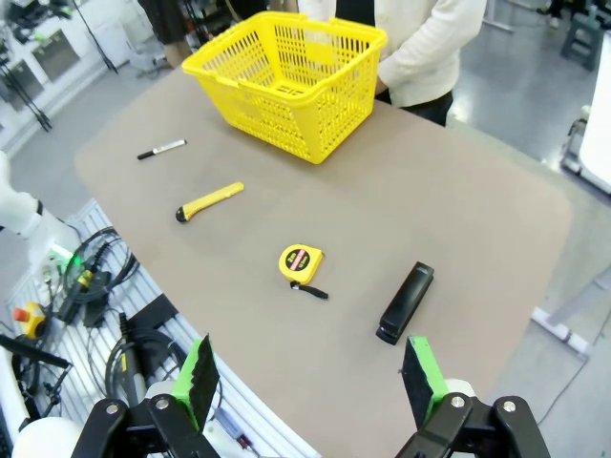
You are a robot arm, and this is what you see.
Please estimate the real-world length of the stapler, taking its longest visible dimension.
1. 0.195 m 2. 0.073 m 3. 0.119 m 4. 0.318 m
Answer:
3.
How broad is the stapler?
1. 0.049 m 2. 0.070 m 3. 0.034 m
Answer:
3.
